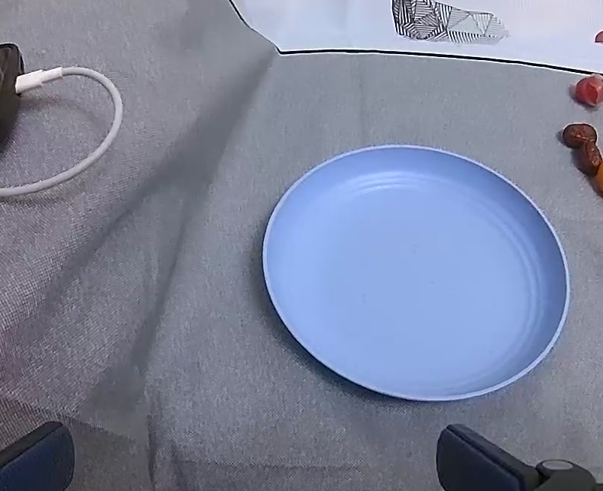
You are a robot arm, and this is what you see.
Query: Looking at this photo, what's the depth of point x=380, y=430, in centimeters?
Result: 29.5 centimeters
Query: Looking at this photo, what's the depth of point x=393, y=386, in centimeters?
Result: 31.0 centimeters
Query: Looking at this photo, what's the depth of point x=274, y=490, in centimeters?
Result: 27.4 centimeters
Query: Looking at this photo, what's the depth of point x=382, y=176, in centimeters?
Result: 40.8 centimeters
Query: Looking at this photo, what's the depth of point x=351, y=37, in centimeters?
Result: 54.6 centimeters
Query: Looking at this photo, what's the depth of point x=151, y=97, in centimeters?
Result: 30.1 centimeters
